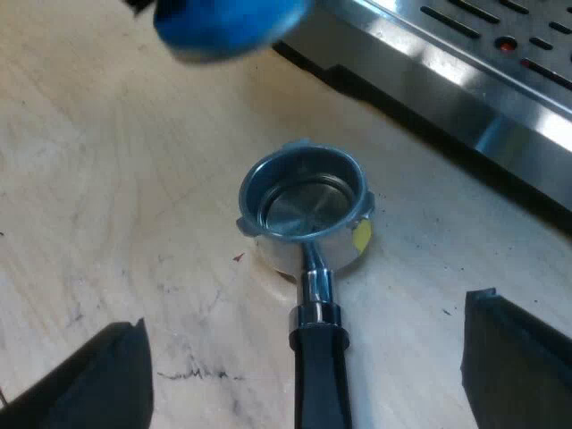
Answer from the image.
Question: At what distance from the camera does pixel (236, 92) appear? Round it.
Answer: 35 cm

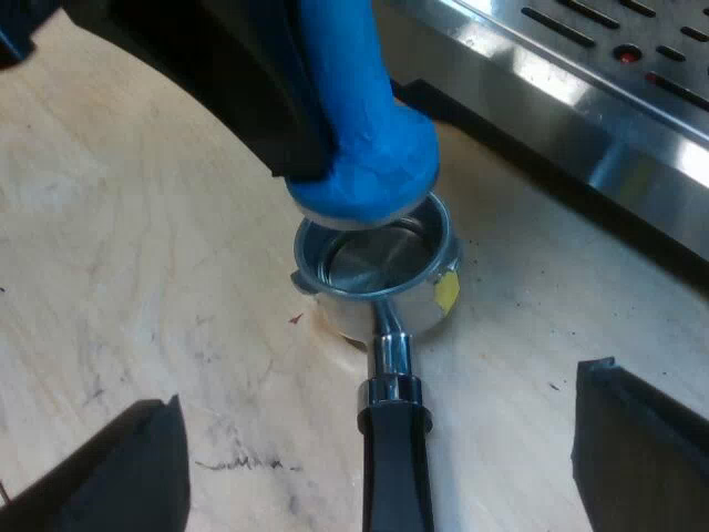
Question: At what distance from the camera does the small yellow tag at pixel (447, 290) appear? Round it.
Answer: 25 cm

